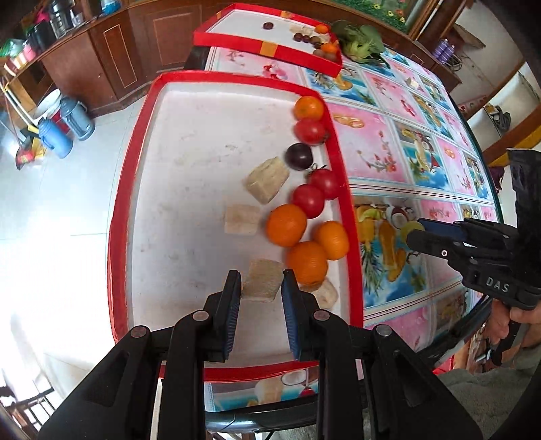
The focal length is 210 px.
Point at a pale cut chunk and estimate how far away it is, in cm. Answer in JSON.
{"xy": [265, 275], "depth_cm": 11.0}
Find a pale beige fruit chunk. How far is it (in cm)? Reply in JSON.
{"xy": [243, 219], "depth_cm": 15.9}
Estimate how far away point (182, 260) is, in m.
0.162
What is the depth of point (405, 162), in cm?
25.2
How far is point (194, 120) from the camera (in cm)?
20.1
